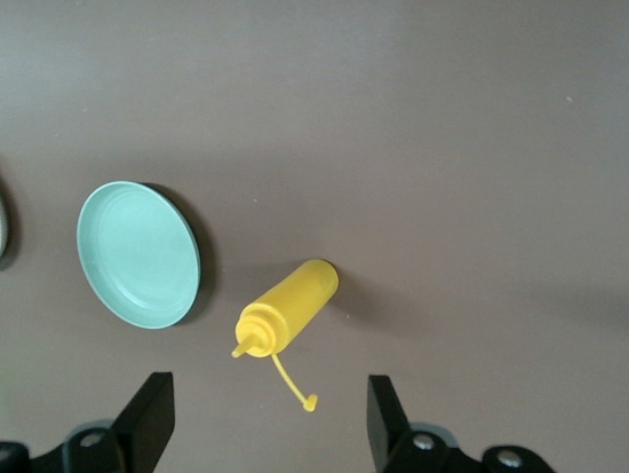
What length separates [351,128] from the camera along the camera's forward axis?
43.8cm

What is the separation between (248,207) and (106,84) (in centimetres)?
24.2

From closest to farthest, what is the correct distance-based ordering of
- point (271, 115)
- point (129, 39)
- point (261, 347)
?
point (261, 347) → point (271, 115) → point (129, 39)

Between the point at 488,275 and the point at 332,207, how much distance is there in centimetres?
16.7

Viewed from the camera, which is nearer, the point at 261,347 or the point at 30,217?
the point at 261,347

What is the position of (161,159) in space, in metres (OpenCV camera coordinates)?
(-0.187, -0.094, 0.535)

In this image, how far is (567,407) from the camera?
430 millimetres

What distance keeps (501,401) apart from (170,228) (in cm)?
42.1

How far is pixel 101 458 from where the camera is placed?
0.338 feet

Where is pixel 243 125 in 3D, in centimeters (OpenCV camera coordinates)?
(-7.8, -12.2, 48.1)

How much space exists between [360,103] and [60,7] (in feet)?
1.337

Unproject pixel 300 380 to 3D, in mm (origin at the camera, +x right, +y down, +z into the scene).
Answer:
(-18, 177, 545)

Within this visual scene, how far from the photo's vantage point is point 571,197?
382 millimetres

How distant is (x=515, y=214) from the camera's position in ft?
1.317

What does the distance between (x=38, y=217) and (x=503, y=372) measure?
659 mm

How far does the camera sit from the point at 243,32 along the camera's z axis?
45.3 centimetres

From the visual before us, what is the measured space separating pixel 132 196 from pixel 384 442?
51.2 centimetres

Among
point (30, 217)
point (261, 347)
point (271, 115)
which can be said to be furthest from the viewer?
point (30, 217)

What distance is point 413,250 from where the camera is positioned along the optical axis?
1.463 ft

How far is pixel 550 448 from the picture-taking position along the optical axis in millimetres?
448

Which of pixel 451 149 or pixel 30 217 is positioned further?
pixel 30 217

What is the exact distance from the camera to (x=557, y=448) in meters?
0.446

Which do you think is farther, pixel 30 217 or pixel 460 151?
pixel 30 217
